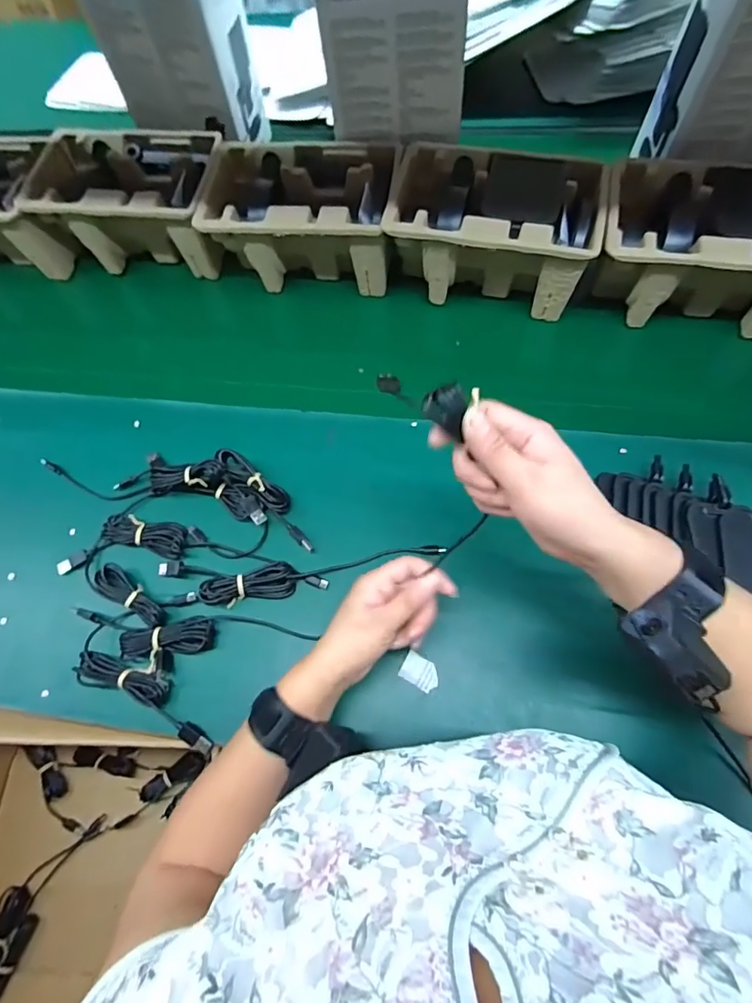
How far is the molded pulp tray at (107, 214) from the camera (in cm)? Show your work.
Edges: (20, 252), (223, 252)
True span ≈ 26.7 cm
Span in the image = 223 − 20 = 203 px
Focal length ≈ 480 px
Distance = focal length × true span / span in the image = 480 × 26.7 / 203 = 63.1 cm
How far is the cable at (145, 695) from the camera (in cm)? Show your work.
Edges: (76, 667), (214, 746)
True span ≈ 14.5 cm
Span in the image = √((214 − 76)² + (746 − 667)²) = 159 px
Distance = focal length × true span / span in the image = 480 × 14.5 / 159 = 43.8 cm
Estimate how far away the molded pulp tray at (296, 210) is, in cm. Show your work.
Edges: (194, 219), (382, 219)
True span ≈ 23.3 cm
Span in the image = 382 − 194 = 188 px
Distance = focal length × true span / span in the image = 480 × 23.3 / 188 = 59.5 cm
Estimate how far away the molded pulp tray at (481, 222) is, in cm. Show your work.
Edges: (381, 224), (606, 224)
True span ≈ 26.1 cm
Span in the image = 606 − 381 = 225 px
Distance = focal length × true span / span in the image = 480 × 26.1 / 225 = 55.7 cm
